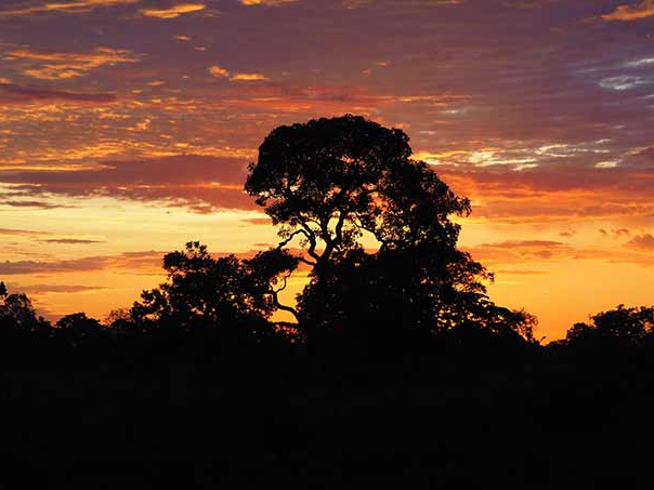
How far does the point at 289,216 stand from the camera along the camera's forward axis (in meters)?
48.9

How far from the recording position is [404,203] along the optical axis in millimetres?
49082

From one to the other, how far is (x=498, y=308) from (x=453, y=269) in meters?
3.48

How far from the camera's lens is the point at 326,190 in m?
48.4

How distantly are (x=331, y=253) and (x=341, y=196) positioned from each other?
3075 mm

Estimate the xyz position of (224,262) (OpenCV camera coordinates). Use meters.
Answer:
(-5.69, 0.96, 52.53)

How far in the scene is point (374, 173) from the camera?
48.8m

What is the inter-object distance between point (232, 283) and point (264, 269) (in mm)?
2600

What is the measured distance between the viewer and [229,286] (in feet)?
170

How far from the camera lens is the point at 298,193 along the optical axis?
160 feet

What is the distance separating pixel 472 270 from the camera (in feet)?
167

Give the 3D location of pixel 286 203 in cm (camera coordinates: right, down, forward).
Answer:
(-209, -212, 4875)

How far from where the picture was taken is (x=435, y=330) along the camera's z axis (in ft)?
160

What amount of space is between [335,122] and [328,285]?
8.25 metres

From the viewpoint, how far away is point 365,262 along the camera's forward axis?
48.0 m

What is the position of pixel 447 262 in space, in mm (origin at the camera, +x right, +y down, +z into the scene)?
(6283, 902, 49373)

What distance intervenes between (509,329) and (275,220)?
45.3 ft

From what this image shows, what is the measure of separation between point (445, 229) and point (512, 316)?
643 cm
